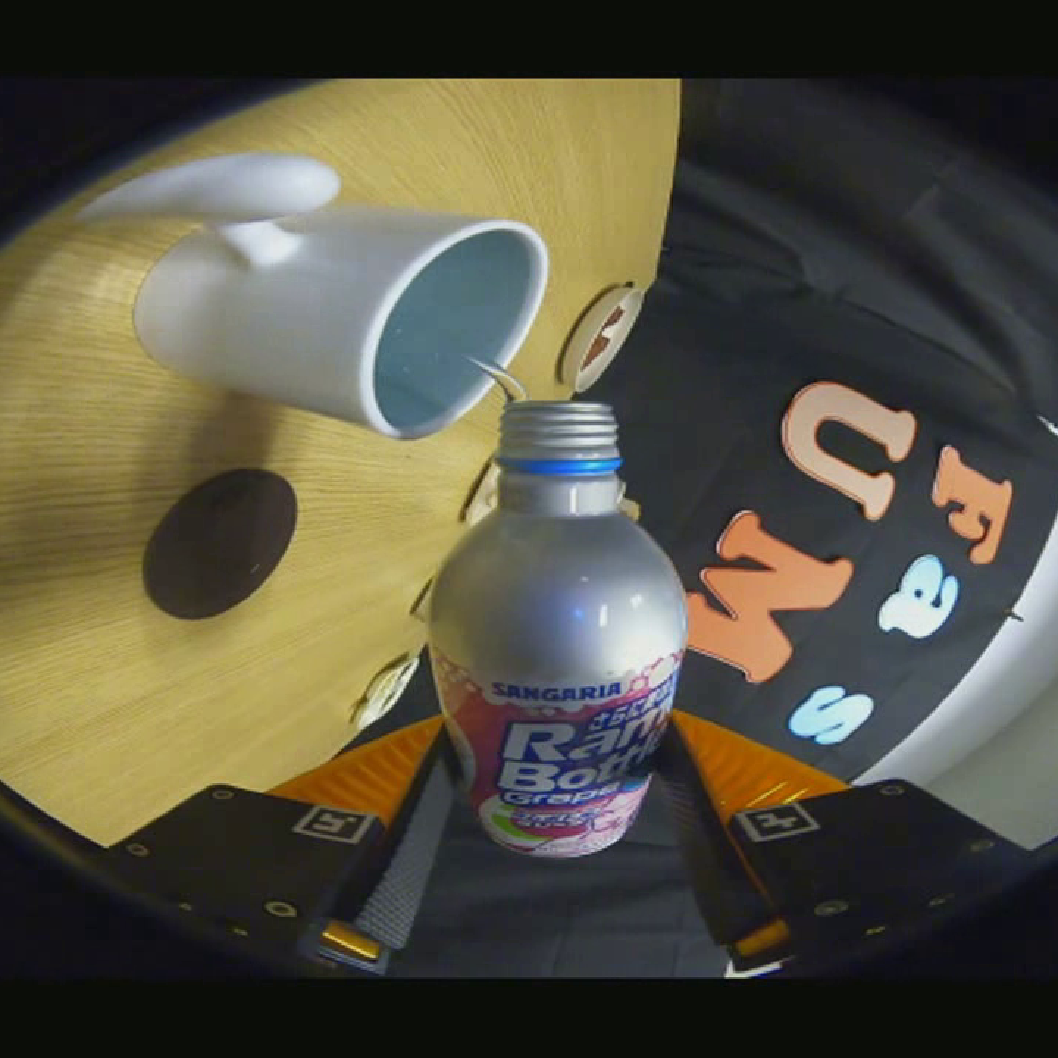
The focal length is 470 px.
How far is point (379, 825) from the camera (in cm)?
7.3
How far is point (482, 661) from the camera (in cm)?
10.1
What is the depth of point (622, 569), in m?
0.10
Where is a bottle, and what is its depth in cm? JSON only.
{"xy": [554, 604], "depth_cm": 9.6}
